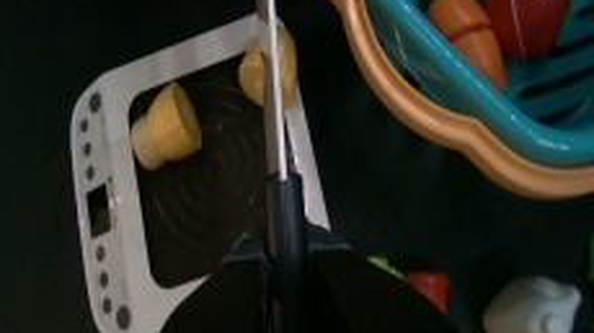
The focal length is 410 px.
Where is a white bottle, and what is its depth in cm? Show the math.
Location: (533, 316)
Opposite edges: (484, 316), (572, 316)
Apparent size = 572 - 484 = 88 px
Physical size ≈ 5.4 cm
Distance from the camera = focal length × physical size / apparent size = 410 × 5.4 / 88 = 25.2 cm
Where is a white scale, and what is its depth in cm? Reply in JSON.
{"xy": [127, 303], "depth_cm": 29.0}
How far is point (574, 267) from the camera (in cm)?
29.1
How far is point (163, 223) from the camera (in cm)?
29.6
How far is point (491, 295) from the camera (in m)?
0.294
